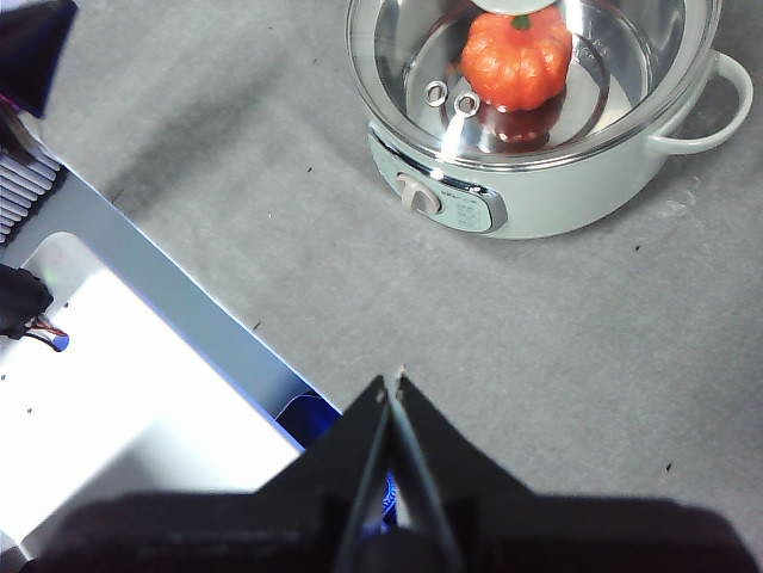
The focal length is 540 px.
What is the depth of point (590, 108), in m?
0.450
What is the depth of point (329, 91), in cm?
54.5
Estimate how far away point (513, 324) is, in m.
0.437
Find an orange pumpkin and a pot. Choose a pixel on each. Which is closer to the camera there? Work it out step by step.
Orange pumpkin: at (515, 61), depth ≈ 38.7 cm
Pot: at (537, 179), depth ≈ 33.8 cm
Comparison: 33.8 < 38.7
Closer to the camera: pot
